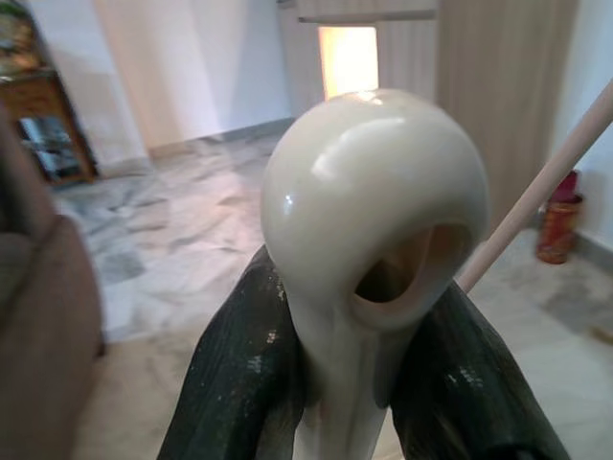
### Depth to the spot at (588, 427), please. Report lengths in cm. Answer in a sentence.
The spot at (588, 427) lies at roughly 87.3 cm from the camera.

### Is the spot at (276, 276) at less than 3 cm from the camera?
no

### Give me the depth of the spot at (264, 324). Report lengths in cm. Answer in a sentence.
The distance between the camera and the spot at (264, 324) comes out to 6.3 cm.

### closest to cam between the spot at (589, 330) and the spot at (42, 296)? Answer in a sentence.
Between the spot at (589, 330) and the spot at (42, 296), the lens is nearest to the spot at (42, 296).

